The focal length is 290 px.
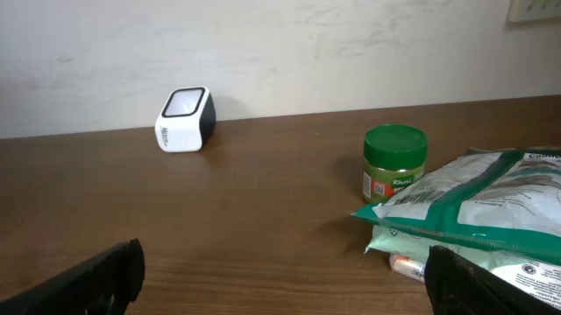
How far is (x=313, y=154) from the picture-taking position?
47.3 centimetres

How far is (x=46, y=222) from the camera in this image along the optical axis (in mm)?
408

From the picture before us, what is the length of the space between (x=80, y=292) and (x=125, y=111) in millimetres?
696

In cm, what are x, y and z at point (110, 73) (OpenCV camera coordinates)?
(-37.1, -18.5, 62.6)

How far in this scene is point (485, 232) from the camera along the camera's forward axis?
167 mm

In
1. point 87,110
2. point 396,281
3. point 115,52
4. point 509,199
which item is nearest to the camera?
point 509,199

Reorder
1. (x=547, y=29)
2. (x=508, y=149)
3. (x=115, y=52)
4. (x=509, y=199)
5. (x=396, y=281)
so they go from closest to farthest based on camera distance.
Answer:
1. (x=509, y=199)
2. (x=396, y=281)
3. (x=508, y=149)
4. (x=547, y=29)
5. (x=115, y=52)

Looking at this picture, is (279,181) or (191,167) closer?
(279,181)

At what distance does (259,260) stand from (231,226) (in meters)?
0.067

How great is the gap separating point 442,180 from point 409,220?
9.1 centimetres

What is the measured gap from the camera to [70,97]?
0.670 metres

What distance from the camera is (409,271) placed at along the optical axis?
258mm

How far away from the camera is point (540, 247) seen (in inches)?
5.77

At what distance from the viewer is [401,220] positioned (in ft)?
0.683

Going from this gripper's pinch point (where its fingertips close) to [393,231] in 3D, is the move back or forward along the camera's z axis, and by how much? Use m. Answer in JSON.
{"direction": "forward", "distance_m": 0.145}

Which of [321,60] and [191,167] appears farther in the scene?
[321,60]

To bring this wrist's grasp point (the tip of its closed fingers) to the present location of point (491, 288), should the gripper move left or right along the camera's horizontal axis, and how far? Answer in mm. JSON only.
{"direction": "right", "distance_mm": 50}

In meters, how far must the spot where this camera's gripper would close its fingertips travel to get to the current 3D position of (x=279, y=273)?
0.206

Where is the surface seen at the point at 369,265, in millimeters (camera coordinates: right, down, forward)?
(90, 107, 278)

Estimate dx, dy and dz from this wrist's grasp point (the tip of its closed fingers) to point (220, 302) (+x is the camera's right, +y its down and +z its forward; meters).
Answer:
(-0.054, 0.102, 0.170)

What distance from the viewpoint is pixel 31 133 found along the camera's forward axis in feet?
2.424

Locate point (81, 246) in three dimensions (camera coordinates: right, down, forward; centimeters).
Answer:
(-24.7, 11.4, 35.5)

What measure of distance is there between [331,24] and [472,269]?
1.750 feet

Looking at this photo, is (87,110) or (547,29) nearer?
(547,29)

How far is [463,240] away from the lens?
0.561 feet

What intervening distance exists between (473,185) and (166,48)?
582 millimetres

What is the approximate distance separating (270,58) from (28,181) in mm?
513
